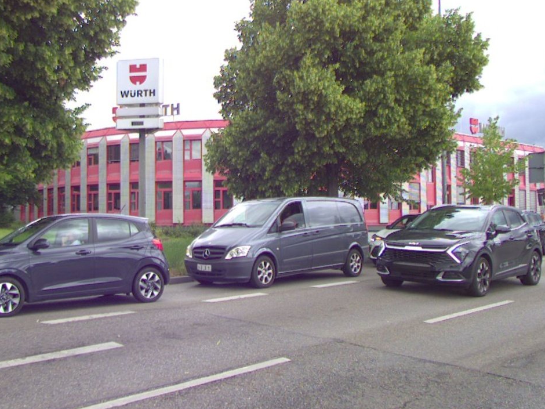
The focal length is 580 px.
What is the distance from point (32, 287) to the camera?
8.01 meters

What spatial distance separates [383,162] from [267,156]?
4.61 meters

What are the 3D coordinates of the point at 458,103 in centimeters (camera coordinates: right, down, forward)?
(679, -362, 2309)

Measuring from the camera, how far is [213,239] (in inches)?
463

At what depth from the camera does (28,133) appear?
11.2 metres

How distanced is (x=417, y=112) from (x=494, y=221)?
7.46 m

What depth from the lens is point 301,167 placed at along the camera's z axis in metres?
19.8

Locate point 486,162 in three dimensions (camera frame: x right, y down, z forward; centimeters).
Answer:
(1040, -204, 3109)

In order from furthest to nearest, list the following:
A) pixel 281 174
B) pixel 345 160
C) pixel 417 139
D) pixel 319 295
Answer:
pixel 417 139
pixel 345 160
pixel 281 174
pixel 319 295

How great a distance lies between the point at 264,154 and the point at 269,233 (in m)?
7.21

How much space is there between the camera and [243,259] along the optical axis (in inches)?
442

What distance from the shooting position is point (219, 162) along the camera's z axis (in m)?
20.8

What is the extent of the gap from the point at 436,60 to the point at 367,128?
4401 mm

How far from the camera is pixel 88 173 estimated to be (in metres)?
42.7

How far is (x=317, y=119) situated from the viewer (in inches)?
661

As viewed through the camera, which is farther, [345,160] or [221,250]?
[345,160]

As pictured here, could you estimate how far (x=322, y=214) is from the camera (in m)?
13.2

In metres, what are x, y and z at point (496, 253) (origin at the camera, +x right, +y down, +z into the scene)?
(4.04, 0.87, 11.54)

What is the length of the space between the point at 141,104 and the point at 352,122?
495 inches

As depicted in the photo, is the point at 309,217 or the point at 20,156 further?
the point at 309,217

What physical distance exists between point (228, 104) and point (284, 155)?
4.99m

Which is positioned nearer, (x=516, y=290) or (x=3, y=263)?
(x=3, y=263)

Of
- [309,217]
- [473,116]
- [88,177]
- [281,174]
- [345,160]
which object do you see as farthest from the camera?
[473,116]
